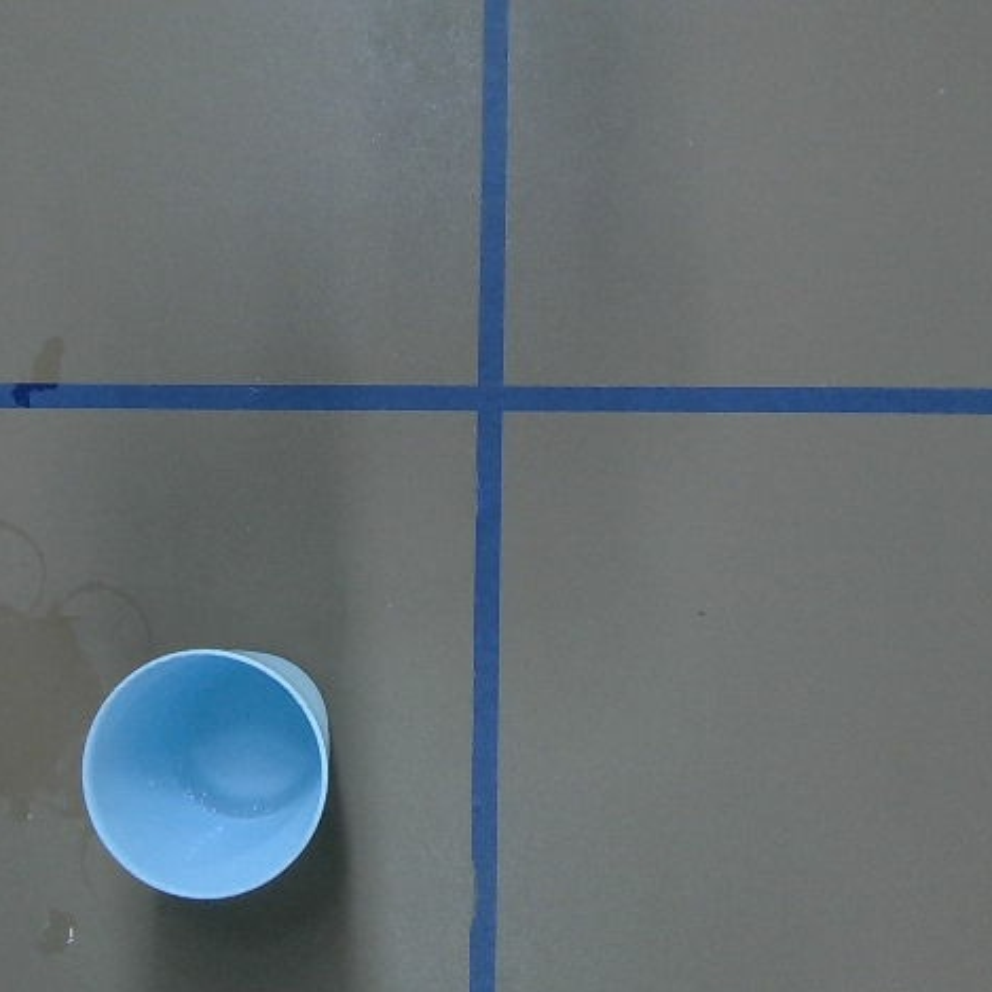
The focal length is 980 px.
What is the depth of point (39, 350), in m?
0.396
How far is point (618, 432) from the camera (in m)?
0.384
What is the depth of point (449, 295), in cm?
38.9
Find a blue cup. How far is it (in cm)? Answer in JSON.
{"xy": [206, 749], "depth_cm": 38.2}
